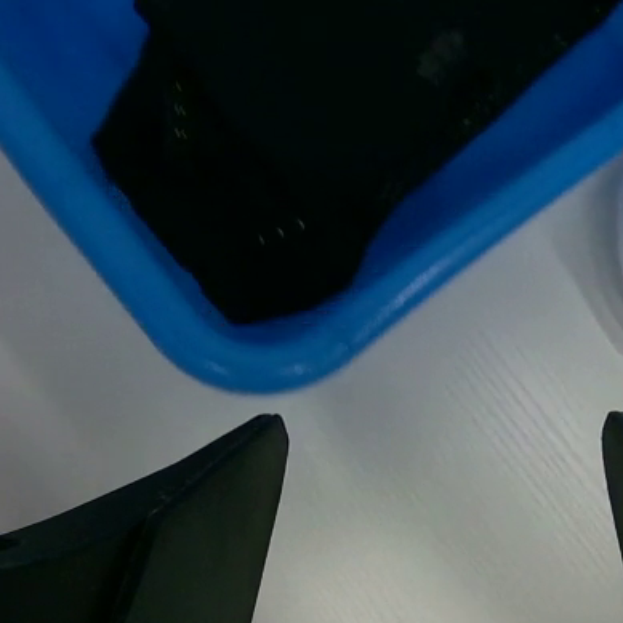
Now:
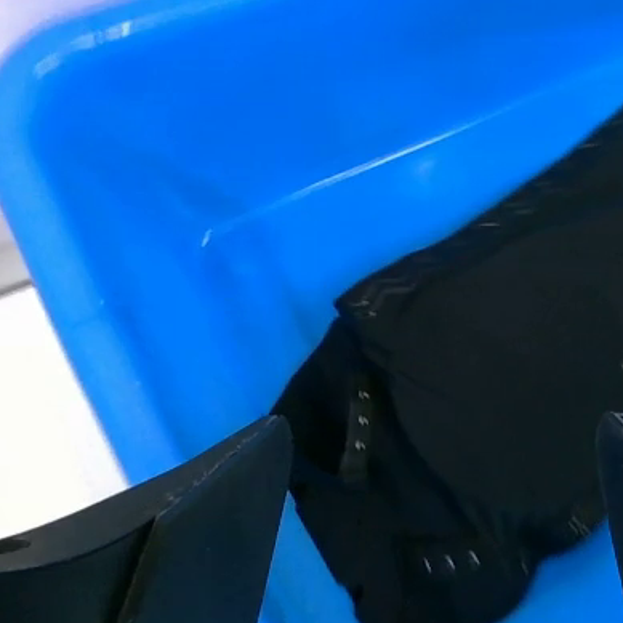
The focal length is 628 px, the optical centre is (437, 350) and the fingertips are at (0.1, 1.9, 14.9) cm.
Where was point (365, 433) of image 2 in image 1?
[185, 123]
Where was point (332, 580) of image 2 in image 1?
[177, 265]
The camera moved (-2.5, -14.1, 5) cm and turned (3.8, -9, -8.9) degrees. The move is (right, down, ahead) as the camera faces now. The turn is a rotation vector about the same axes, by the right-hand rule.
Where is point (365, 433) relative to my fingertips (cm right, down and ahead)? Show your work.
In image 1: (185, 123)
Lens distortion: small
With the camera's turn undone = (185, 123) rotated by (-3.8, 9, 8.9) degrees = (329, 151)
Parallax in y = 151 − 433 = -282 px
Pixels from centre = 151 − 350 = -199 px
Depth = (focal length × move down − pixels from centre × move ahead) ÷ parallax = (628 × (-14.1) − (-199) × 5) ÷ (-282) = (-8854.8 − (-995)) ÷ (-282) = -7859.8 ÷ (-282) = 27.9 cm
Right of the camera = (x − centre x) × depth ÷ focal length = (365 − 437) × 27.9 ÷ 628 = -3.2 cm
Down from the camera = (y − centre y) × depth ÷ focal length = (433 − 350) × 27.9 ÷ 628 = 3.7 cm
Offset = (right, down, depth) − fingertips = (-3.2, 3.7, 27.9) − (0.1, 1.9, 14.9) = (-3.3, 1.8, 13.0) cm
Would the fingertips close on that exact spot? no
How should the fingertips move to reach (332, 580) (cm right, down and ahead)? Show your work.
In image 1: (177, 265)
Lens distortion: small
With the camera's turn undone = (177, 265) rotated by (-3.8, 9, 8.9) degrees = (300, 281)
Parallax in y = 281 − 580 = -299 px
Pixels from centre = 281 − 350 = -69 px
Depth = (focal length × move down − pixels from centre × move ahead) ÷ parallax = (628 × (-14.1) − (-69) × 5) ÷ (-299) = (-8854.8 − (-345)) ÷ (-299) = -8509.8 ÷ (-299) = 28.5 cm
Right of the camera = (x − centre x) × depth ÷ focal length = (332 − 437) × 28.5 ÷ 628 = -4.8 cm
Down from the camera = (y − centre y) × depth ÷ focal length = (580 − 350) × 28.5 ÷ 628 = 10.4 cm
Offset = (right, down, depth) − fingertips = (-4.8, 10.4, 28.5) − (0.1, 1.9, 14.9) = (-4.9, 8.5, 13.6) cm
Would the fingertips close on that exact spot? no
